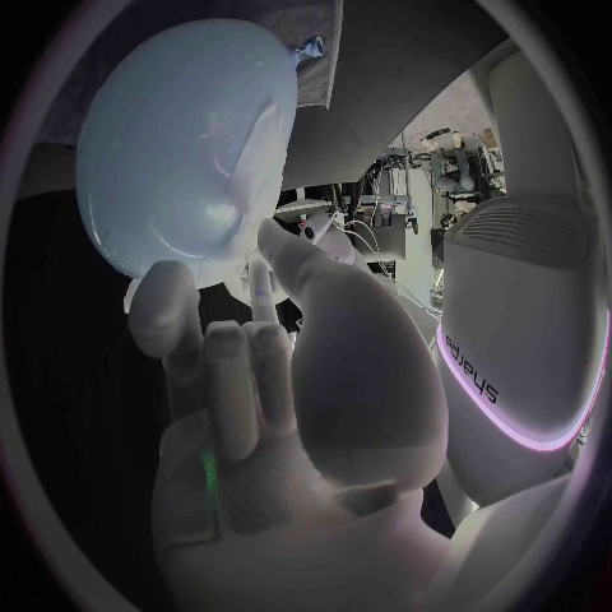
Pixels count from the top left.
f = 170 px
1. Given pixel 383,227 and pixel 339,129, return the one closer to the camera.
Pixel 339,129 is nearer.
2. Find the distance between pixel 335,139 and the camera.
The camera is 29.7 centimetres from pixel 335,139.
3. is the camera less than 90 centimetres away from pixel 378,247
no
4. I need to know: is pixel 380,246 over 220 centimetres from the camera?
no
5. Depth of pixel 329,135 from the viewer?
I'd estimate 28.2 centimetres.
6. dist pixel 339,129 to pixel 380,246?
Roughly 123.9 centimetres.
